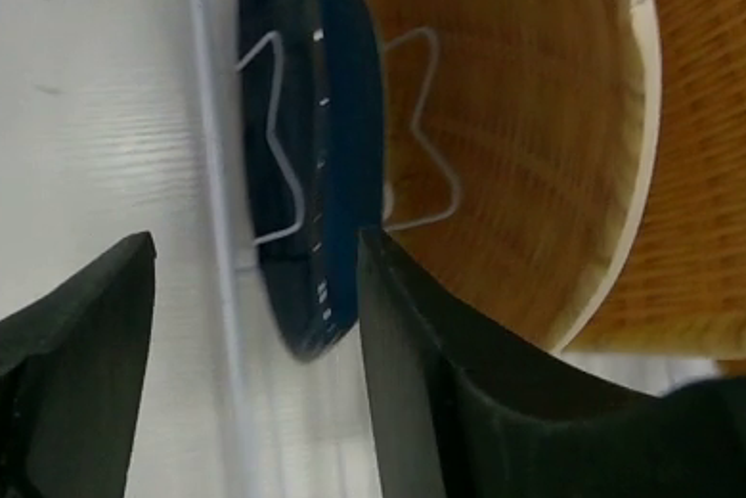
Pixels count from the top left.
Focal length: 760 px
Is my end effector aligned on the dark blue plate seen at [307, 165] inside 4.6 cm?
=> no
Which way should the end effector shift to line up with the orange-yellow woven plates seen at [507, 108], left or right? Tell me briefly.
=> The orange-yellow woven plates seen at [507, 108]? right.
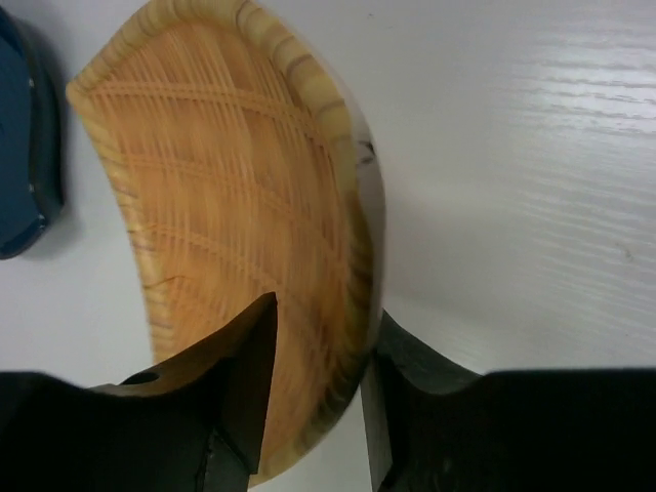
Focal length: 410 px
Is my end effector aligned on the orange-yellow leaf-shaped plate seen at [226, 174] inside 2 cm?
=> no
